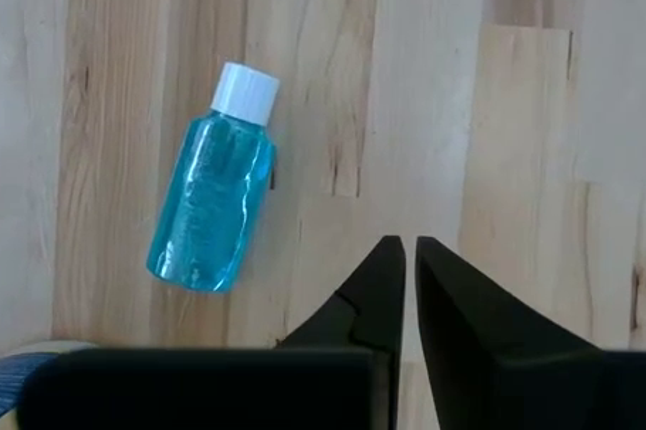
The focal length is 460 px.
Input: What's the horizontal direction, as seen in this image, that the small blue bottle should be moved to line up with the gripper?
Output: right
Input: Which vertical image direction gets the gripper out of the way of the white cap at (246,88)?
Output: down
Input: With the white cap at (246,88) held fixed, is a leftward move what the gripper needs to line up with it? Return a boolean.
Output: true
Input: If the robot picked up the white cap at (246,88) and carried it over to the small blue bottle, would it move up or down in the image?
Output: down
